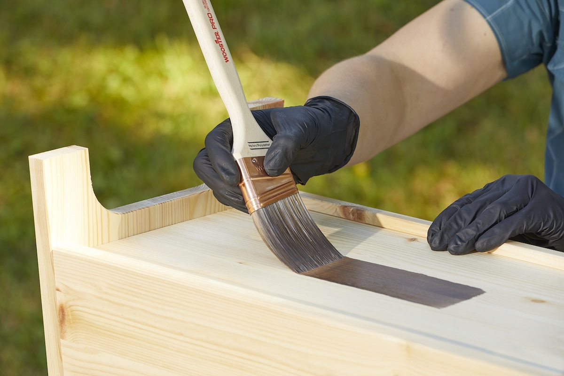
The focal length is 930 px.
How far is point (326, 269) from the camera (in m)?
0.917
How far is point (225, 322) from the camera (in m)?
0.834
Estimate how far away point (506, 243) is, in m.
0.969
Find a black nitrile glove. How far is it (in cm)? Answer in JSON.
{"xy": [290, 146], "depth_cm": 93.9}
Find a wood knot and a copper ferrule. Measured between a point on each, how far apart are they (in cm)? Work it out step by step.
Wood knot: at (62, 321), depth ≈ 93.0 cm
Copper ferrule: at (262, 184), depth ≈ 93.2 cm
Gap across the image ≈ 24.3 cm
Depth gap = 93.2 - 93.0 = 0.2 cm
Straight-line distance = √(gap across the image² + depth gap²) = √(24.3² + 0.2²) = 24.3 cm
